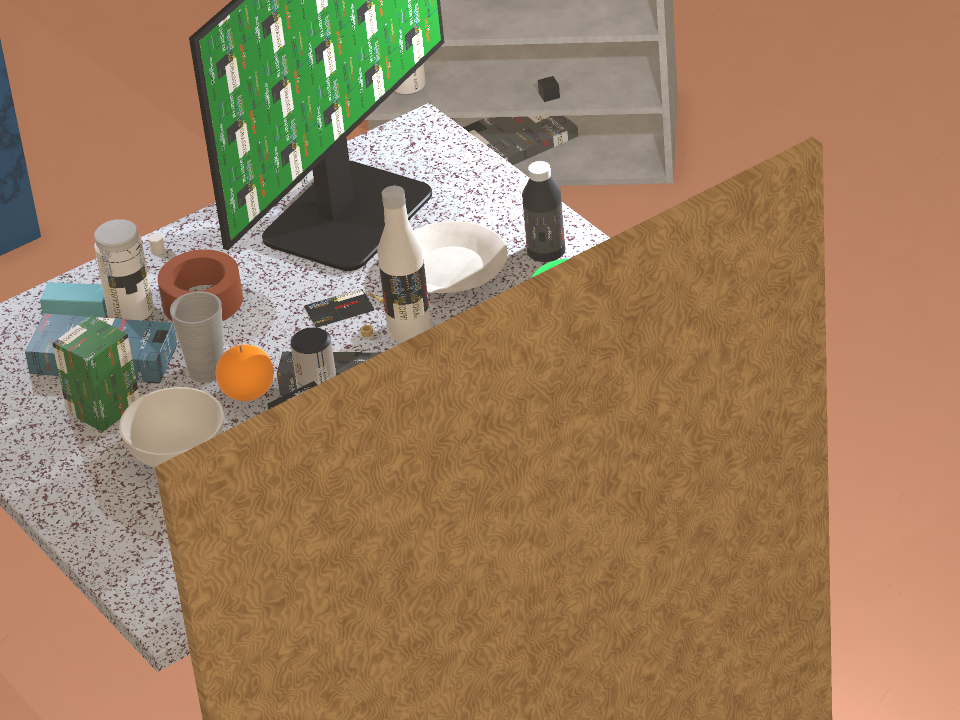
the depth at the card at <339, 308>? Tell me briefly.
Close to 14.6 feet.
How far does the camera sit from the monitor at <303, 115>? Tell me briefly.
About 14.5 feet.
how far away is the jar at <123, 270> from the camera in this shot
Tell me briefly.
Looks like 14.4 feet.
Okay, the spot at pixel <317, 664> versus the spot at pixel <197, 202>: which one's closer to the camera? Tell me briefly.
The spot at pixel <317, 664>, by the look of it.
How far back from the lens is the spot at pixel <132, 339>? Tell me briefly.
I'd estimate 14.4 feet.
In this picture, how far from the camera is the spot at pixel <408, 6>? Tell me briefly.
Maybe 15.1 feet.
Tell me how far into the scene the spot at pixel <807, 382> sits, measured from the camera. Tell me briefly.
13.8 feet, roughly.
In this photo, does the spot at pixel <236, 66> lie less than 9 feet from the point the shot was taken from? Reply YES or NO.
NO
